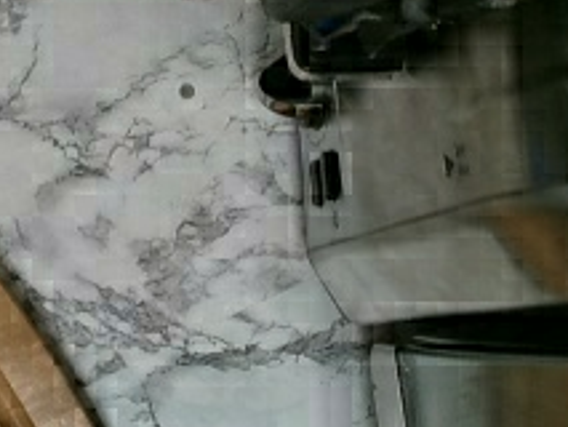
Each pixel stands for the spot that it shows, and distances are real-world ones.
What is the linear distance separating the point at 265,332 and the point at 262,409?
0.093 ft

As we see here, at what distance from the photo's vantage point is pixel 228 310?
1.019 feet

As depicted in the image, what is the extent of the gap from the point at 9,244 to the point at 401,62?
0.552 ft

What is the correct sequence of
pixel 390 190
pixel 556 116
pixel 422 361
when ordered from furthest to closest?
pixel 422 361 → pixel 390 190 → pixel 556 116

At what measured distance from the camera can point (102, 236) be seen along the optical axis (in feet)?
0.999

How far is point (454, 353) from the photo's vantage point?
0.234m

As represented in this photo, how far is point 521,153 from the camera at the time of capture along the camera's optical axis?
6.63 inches

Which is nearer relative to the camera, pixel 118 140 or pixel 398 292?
pixel 398 292

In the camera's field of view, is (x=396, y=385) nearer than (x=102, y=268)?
Yes

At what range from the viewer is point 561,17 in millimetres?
162

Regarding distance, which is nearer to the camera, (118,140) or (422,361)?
(422,361)

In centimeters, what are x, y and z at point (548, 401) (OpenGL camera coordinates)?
(6.2, -4.4, -20.4)

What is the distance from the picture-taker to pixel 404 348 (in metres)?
0.259

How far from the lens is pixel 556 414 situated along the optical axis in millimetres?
202

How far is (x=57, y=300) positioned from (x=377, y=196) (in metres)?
0.135

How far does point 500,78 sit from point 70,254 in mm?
184

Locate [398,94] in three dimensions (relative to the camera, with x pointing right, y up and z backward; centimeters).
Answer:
(2.8, 3.0, -20.8)

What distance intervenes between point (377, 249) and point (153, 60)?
0.134 meters

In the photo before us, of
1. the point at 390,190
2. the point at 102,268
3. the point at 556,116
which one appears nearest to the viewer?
the point at 556,116

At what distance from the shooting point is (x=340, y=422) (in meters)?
0.315

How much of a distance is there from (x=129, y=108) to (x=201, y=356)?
0.098 metres

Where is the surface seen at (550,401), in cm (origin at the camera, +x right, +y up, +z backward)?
(6.2, -4.4, -20.3)

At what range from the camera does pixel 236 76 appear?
323mm
